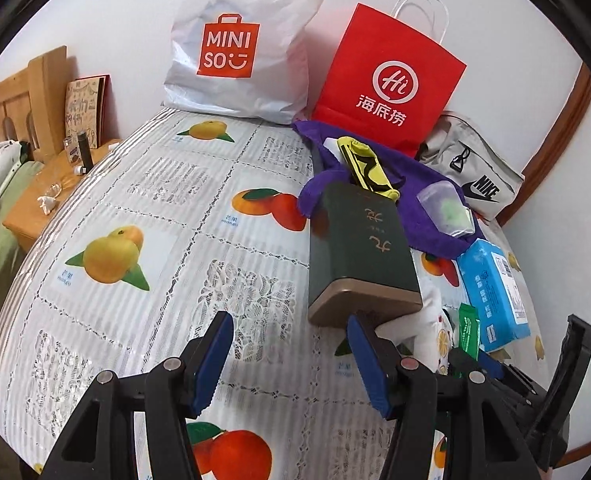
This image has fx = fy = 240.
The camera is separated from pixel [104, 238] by 17.4 centimeters.
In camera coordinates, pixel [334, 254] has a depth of 17.2 centimeters.
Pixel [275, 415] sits 13.8 centimeters from the camera.
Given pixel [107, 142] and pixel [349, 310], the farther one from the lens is pixel [107, 142].
